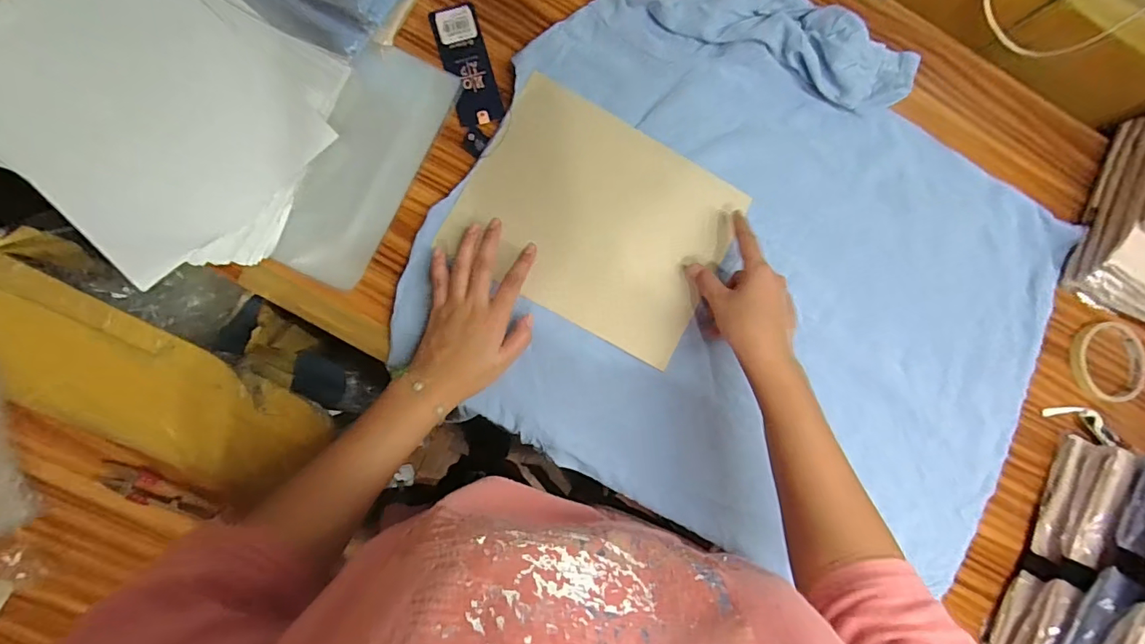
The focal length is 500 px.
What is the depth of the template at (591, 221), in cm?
48.5
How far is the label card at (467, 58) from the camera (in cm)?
48.4
